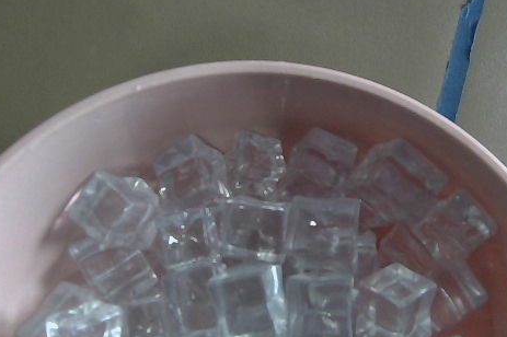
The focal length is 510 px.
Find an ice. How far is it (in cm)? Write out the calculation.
Location: (114, 207)
Endpoints: (67, 205), (155, 214)
Size in the image = √((155 - 67)² + (214 - 205)²) = 88 px
Actual size ≈ 3.0 cm
Distance = focal length × actual size / size in the image = 510 × 3.0 / 88 = 17.4 cm
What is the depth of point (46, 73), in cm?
23.7
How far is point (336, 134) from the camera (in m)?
0.187
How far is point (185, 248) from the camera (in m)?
0.183
